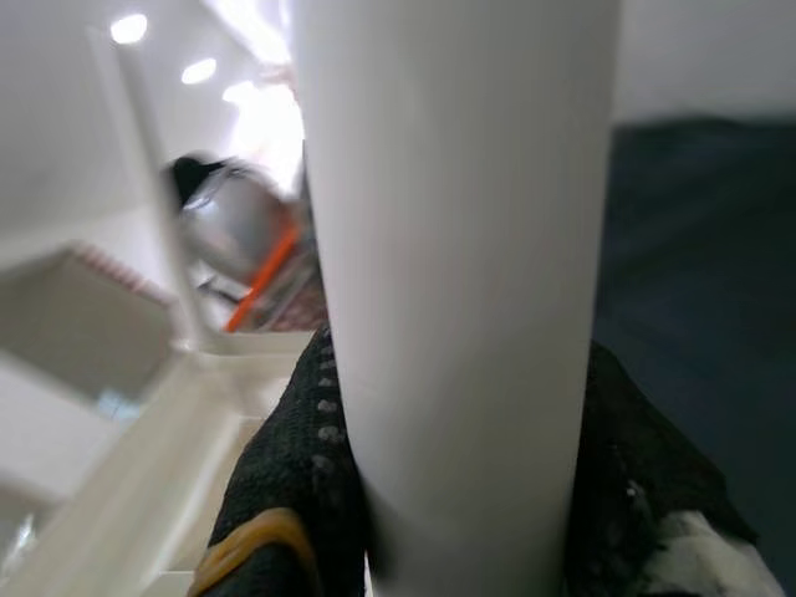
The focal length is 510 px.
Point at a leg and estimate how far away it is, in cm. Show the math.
Location: (459, 285)
Endpoints: (328, 298), (593, 298)
Size in the image = 593 - 328 = 265 px
True size: about 3.0 cm
Depth = focal length * true size / size in the image = 510 * 3.0 / 265 = 5.8 cm
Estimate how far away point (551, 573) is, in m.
0.063
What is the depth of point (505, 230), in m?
0.055
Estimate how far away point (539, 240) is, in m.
0.056
